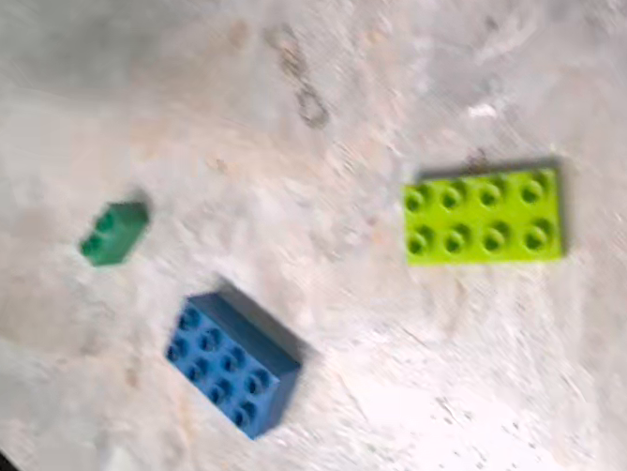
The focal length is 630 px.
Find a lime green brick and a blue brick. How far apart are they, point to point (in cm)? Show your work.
Lime green brick: pixel (485, 219), depth: about 24.1 cm
Blue brick: pixel (230, 359), depth: about 28.3 cm
Offset across the image: about 12.4 cm
Depth offset = 28.3 - 24.1 = 4.2 cm
Distance = sqrt(offset across the image^2 + depth offset^2) = sqrt(12.4^2 + 4.2^2) = 13.1 cm
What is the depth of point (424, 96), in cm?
26.3
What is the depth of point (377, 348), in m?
0.27
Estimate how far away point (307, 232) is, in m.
0.29
